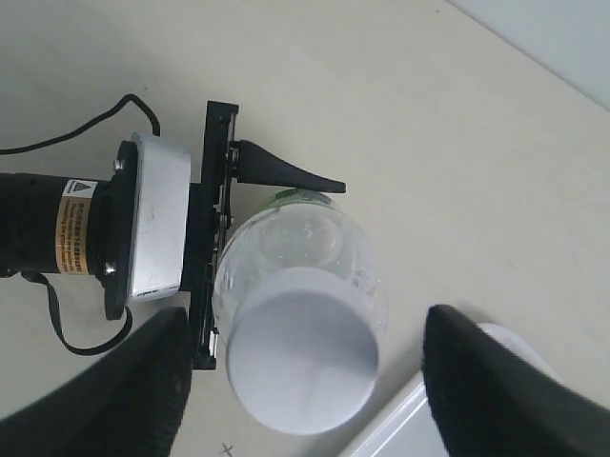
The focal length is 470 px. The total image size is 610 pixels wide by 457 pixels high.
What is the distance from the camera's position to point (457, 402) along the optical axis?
98 mm

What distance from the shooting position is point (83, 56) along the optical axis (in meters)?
0.384

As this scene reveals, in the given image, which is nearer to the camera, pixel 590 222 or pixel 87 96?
pixel 590 222

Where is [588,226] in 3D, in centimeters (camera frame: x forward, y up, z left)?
(34.8, -1.2, -20.9)

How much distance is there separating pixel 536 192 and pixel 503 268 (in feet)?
0.211

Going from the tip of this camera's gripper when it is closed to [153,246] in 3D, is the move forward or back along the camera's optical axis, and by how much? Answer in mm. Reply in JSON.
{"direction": "forward", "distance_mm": 85}

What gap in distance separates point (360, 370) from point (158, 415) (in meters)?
0.048

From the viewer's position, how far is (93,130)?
36.7cm

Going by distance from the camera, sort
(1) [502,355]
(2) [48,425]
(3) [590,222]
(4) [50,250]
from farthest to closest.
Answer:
1. (3) [590,222]
2. (4) [50,250]
3. (1) [502,355]
4. (2) [48,425]

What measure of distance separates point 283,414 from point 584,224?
31.6 centimetres

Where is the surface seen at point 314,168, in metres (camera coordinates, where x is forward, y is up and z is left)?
(0.360, 0.032, -0.008)

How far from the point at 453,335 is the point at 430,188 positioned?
268 millimetres

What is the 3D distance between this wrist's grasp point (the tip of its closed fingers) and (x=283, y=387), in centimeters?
1.2

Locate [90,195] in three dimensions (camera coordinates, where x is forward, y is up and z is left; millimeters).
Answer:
(262, 8, 118)

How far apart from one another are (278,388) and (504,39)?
0.368m

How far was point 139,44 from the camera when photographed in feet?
1.269

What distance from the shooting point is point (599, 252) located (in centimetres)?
34.2

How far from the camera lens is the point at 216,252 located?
28.2 centimetres

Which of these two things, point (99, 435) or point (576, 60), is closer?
point (99, 435)

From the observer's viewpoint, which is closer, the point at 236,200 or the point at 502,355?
the point at 502,355

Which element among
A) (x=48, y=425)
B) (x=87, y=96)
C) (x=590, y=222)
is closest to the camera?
(x=48, y=425)

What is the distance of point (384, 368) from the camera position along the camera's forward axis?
0.320 m

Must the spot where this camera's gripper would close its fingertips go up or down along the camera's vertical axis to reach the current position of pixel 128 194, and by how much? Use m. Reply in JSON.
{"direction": "up", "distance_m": 0.041}

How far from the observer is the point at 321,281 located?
12.1 centimetres

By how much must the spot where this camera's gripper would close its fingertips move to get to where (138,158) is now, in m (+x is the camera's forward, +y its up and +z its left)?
(0.084, 0.056, 0.073)

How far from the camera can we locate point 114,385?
8.0cm

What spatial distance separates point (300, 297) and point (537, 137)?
0.318m
